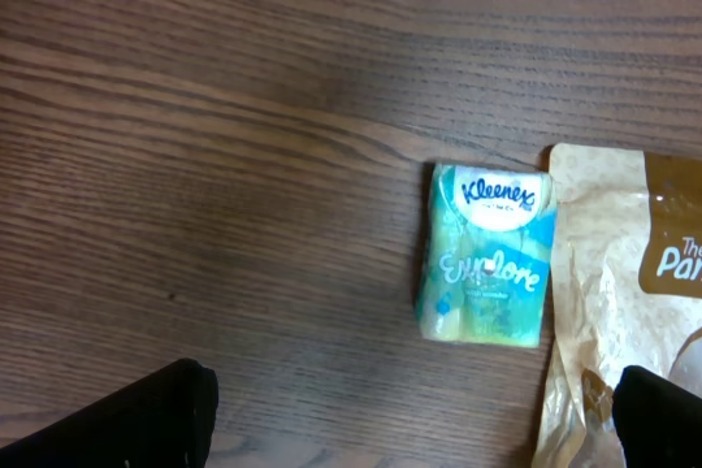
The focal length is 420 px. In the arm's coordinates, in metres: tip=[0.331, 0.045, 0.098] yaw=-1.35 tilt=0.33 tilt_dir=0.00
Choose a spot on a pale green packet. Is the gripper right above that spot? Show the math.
Pale green packet: pixel (492, 206)
Spot straight below the gripper: (392, 277)
Error right in the picture ≈ 0.039 m
Error up in the picture ≈ 0.036 m
Picture right, in the arm's axes = (cos(yaw), sin(yaw)) = (cos(-1.35), sin(-1.35)) = (0.219, -0.976)
Picture up, in the arm's axes = (-sin(yaw), cos(yaw)) = (0.976, 0.219)
Move = error right × picture right + error up × picture up = 0.039 × (0.219, -0.976) + 0.036 × (0.976, 0.219) = (0.044, -0.030) m
Target = tip + move = (0.331, 0.045) + (0.044, -0.030) = (0.375, 0.015) m
Length of the move = √(0.044² + (-0.030)²) = 0.053 m
Lined up (within 0.02 m)? 0.053 ≥ 0.02, so no
